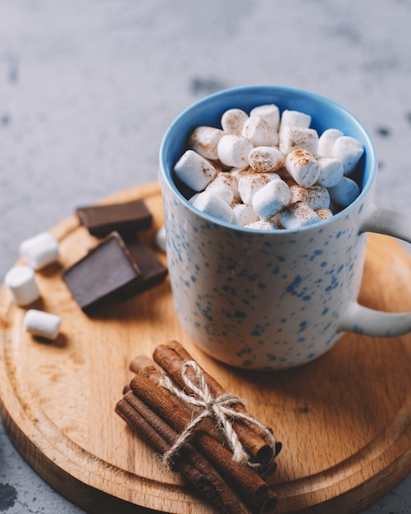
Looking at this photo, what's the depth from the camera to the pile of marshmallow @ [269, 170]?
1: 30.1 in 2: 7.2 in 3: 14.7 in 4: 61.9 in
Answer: 3
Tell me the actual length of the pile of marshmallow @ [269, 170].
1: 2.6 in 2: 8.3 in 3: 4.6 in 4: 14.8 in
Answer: 1
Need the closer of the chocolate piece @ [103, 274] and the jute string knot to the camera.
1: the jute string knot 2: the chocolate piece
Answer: 1
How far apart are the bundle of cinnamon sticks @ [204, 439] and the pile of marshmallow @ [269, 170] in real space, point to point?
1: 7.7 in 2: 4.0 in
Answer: 2
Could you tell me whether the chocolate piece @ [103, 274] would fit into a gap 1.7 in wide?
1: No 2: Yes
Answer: 2
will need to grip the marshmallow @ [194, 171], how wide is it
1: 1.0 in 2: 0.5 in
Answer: 2
